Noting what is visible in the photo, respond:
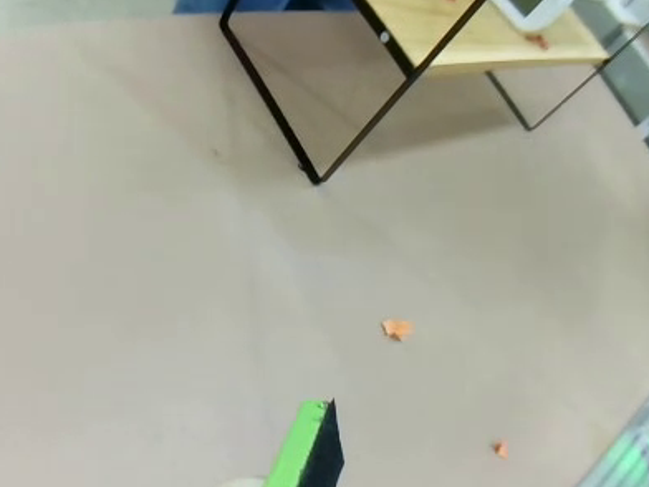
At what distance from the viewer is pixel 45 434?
33.9cm

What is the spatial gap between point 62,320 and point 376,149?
1.435ft

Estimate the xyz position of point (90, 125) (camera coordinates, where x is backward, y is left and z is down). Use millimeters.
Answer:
(-497, 207, -108)

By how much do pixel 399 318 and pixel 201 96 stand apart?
0.310 m

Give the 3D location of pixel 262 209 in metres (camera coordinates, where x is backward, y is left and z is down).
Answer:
(-0.575, 0.060, -0.033)

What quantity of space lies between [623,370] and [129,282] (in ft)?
2.221

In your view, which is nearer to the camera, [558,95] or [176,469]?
[176,469]

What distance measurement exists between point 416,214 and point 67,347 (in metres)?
0.428

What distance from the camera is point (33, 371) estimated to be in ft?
1.167

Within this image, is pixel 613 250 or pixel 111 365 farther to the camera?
pixel 613 250

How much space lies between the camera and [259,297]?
0.512 meters

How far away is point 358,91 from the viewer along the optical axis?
2.302 feet

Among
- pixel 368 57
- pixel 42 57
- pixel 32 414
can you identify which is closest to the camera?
pixel 32 414

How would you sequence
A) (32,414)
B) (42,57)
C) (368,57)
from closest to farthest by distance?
(32,414), (42,57), (368,57)

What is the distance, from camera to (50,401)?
35.3cm

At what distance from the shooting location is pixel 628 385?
0.760m

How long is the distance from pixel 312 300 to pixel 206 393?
6.07 inches

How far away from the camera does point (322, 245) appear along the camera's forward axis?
0.598m

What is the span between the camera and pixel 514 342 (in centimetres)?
65.6

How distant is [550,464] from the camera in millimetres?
611

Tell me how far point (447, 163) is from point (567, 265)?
0.747 feet

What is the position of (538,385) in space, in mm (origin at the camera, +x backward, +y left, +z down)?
(-657, -253, 162)

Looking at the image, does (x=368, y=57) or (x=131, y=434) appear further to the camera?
(x=368, y=57)
